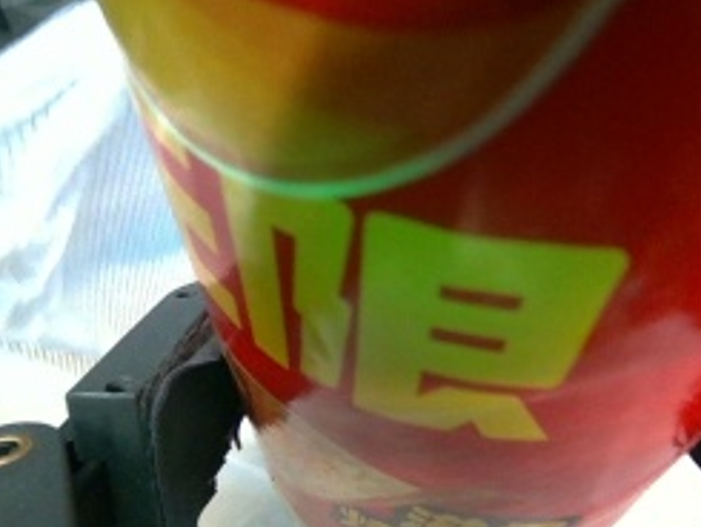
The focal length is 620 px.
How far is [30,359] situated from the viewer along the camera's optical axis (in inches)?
6.44

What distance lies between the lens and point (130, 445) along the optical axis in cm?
7.4

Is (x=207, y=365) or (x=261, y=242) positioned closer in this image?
(x=261, y=242)

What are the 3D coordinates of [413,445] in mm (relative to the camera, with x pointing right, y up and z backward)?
(6, -18, -60)

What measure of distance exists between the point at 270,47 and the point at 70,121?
145 millimetres

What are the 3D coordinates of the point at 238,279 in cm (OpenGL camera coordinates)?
(-1.0, -0.1, -5.6)

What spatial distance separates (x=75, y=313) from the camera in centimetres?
18.1

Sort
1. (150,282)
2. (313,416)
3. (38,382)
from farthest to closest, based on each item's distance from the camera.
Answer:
(150,282) > (38,382) > (313,416)

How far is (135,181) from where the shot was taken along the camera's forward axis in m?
0.19

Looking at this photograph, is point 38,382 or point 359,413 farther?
point 38,382

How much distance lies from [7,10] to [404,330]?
204.6cm

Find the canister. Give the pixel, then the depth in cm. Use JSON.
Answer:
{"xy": [487, 273], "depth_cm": 4.3}

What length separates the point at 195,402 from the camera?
83 mm

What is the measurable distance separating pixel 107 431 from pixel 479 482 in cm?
4.3

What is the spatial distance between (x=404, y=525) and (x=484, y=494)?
13 millimetres

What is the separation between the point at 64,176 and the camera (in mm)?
169

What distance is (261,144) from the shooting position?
1.69 inches

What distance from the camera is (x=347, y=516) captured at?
0.252 feet
